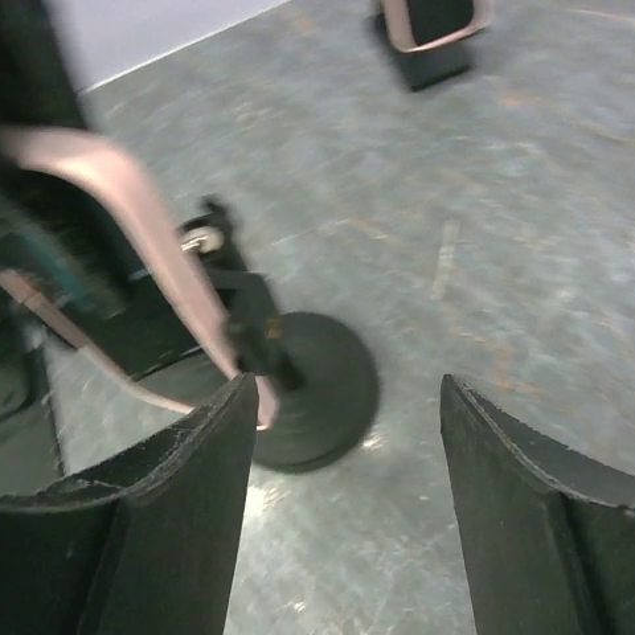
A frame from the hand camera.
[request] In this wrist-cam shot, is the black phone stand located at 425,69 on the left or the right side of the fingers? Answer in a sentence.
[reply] To center on the black phone stand located at 425,69, the arm must translate right.
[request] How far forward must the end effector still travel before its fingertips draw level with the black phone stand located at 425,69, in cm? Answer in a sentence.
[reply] Counting only the direction the gripper points, the black phone stand located at 425,69 is ahead of the jaw tips by 39 centimeters.
